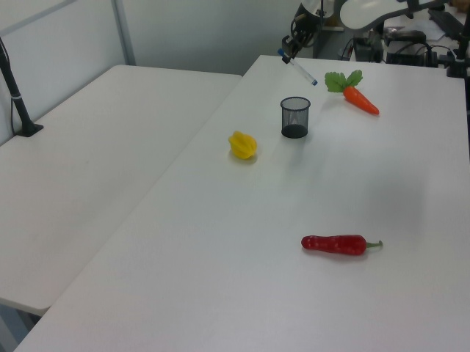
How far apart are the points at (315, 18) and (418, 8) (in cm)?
26.0
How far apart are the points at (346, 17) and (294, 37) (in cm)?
21.0
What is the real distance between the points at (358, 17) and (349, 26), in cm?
2.8
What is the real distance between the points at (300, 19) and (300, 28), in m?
0.023
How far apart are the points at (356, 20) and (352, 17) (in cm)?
1.1
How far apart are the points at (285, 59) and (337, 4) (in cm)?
28.2
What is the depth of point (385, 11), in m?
0.912
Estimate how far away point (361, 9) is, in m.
0.918
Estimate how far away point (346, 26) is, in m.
0.961
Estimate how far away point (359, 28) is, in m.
0.950
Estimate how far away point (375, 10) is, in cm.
91.4
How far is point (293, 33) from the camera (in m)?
1.135
